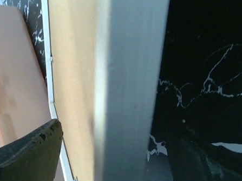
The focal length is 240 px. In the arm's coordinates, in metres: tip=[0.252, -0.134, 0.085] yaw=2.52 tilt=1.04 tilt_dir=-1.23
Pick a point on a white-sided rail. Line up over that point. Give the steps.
White-sided rail: at (130, 72)
Going straight down, the gripper lands at: (187, 99)
Error right in the picture: about 0.048 m, ignoring height (the point only appears left of the landing spot because of the viewpoint)
Error up in the picture: about 0.048 m
Picture right, in the arm's axes = (cos(yaw), sin(yaw)) = (cos(2.52), sin(2.52)) = (-0.813, 0.582)
Picture up, in the arm's axes = (-sin(yaw), cos(yaw)) = (-0.582, -0.813)
Move = error right * picture right + error up * picture up = 0.048 * (-0.813, 0.582) + 0.048 * (-0.582, -0.813) = (-0.067, -0.011) m
Target = tip + move = (0.252, -0.134) + (-0.067, -0.011) = (0.185, -0.145) m
Length of the move = sqrt((-0.067)^2 + (-0.011)^2) = 0.068 m
Lined up to begin with (within 0.02 m)? 0.068 >= 0.02, so no
